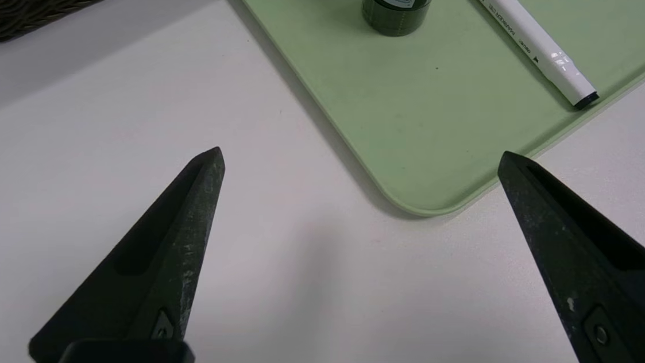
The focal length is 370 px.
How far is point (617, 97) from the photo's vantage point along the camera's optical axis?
0.251 m

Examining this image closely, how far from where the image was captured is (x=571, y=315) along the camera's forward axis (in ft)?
0.280

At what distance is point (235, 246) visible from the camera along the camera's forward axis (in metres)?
0.222

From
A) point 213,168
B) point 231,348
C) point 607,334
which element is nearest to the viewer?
point 607,334

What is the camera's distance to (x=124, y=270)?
74 millimetres

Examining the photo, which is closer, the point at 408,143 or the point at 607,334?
the point at 607,334

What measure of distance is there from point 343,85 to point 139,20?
16.0 centimetres

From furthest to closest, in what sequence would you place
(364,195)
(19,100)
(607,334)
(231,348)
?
(19,100) > (364,195) > (231,348) > (607,334)

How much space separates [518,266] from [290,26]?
221 mm

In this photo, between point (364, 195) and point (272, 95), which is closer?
point (364, 195)

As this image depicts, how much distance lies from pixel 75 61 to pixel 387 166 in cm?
23.0

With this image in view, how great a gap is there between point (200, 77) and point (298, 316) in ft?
0.562

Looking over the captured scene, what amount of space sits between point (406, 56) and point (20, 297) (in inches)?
11.09

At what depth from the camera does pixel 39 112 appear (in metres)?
0.250

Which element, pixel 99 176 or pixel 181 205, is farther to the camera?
pixel 99 176

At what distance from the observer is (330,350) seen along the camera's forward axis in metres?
0.204

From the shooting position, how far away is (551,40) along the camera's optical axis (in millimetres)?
244

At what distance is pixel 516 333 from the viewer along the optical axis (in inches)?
8.08

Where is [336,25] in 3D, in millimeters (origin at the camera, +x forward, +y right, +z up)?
(268, 11, 114)

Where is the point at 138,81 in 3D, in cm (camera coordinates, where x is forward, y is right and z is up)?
(25.7, -12.8, 7.0)

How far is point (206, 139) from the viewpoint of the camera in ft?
0.799

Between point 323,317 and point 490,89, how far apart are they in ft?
0.609

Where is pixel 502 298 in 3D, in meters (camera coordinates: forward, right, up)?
(0.211, 0.104, -0.067)
